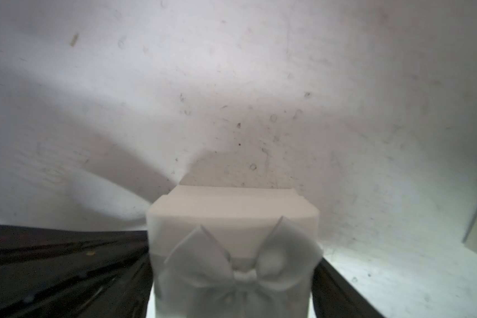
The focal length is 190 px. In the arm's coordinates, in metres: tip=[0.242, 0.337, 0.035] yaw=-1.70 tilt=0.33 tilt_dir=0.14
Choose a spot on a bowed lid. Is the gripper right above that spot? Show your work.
Bowed lid: at (240, 267)
Going straight down, the gripper lands at: (232, 261)
Offset right in the picture ≈ 0.005 m
Offset up in the picture ≈ 0.012 m, ignoring height (the point only appears below the landing spot because of the viewpoint)
Picture right, in the arm's axes = (cos(yaw), sin(yaw)) = (cos(-1.70), sin(-1.70)) = (-0.129, -0.992)
Picture up, in the arm's axes = (-sin(yaw), cos(yaw)) = (0.992, -0.129)
Move = offset right × picture right + offset up × picture up = 0.005 × (-0.129, -0.992) + 0.012 × (0.992, -0.129) = (0.011, -0.007) m
New position = tip + move = (0.242, 0.337) + (0.011, -0.007) = (0.253, 0.330) m
Length of the move = √(0.011² + (-0.007)²) = 0.013 m
Lined up (within 0.02 m)? 0.013 < 0.02, so yes
